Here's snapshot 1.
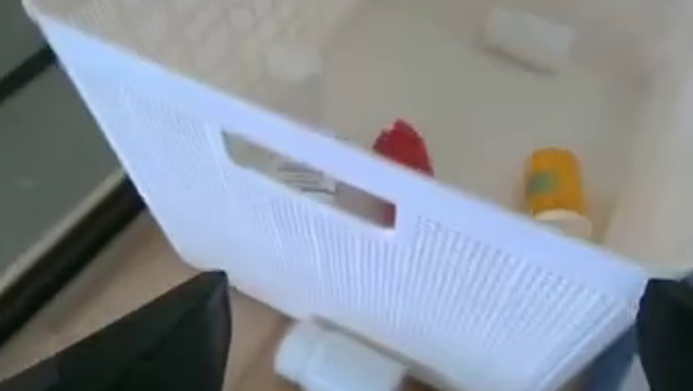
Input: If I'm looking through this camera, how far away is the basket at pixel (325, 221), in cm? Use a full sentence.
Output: The basket at pixel (325, 221) has a depth from the camera of 28.8 cm.
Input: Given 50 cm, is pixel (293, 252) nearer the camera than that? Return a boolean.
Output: True
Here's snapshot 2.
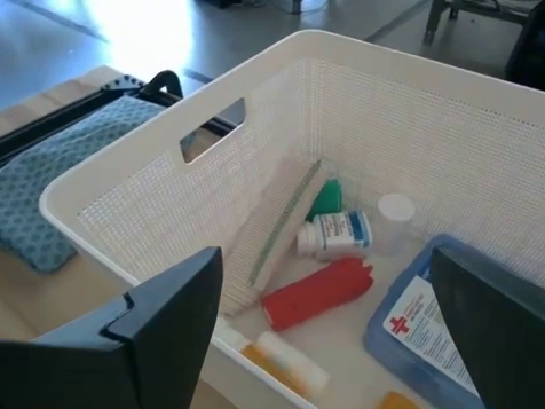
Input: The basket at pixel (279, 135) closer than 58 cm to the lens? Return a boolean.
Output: True
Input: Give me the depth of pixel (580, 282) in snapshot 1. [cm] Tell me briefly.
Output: Pixel (580, 282) in snapshot 1 is at a depth of 22.7 cm.
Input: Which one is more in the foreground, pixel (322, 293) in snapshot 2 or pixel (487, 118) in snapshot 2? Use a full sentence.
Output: Of pixel (322, 293) in snapshot 2 and pixel (487, 118) in snapshot 2, the one in front from the camera's view is pixel (487, 118) in snapshot 2.
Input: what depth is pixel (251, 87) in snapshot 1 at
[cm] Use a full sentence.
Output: The range from the camera to pixel (251, 87) in snapshot 1 is 47.3 cm.
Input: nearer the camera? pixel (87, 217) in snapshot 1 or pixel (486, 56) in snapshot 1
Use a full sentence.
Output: Out of pixel (87, 217) in snapshot 1 and pixel (486, 56) in snapshot 1, closest to the camera is pixel (87, 217) in snapshot 1.
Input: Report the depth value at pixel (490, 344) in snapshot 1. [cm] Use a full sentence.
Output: In camera coordinates, pixel (490, 344) in snapshot 1 has a depth of 30.0 cm.
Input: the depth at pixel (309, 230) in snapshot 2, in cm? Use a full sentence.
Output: The range from the camera to pixel (309, 230) in snapshot 2 is 40.3 cm.
